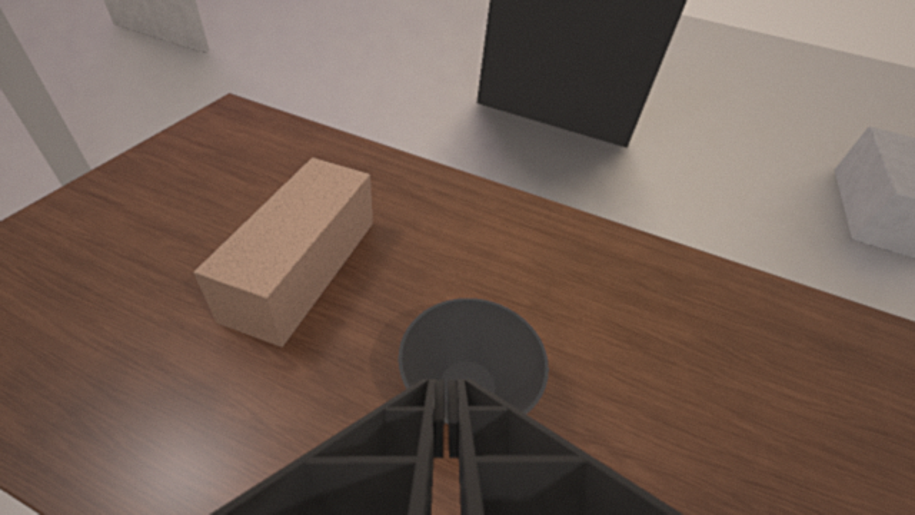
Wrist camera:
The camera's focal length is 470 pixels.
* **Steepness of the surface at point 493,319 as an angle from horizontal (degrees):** 58
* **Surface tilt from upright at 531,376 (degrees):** 34
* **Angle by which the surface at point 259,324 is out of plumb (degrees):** 0
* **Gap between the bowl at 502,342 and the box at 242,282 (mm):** 112
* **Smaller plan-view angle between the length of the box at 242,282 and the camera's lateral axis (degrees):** 71
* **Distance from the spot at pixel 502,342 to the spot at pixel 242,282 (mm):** 232
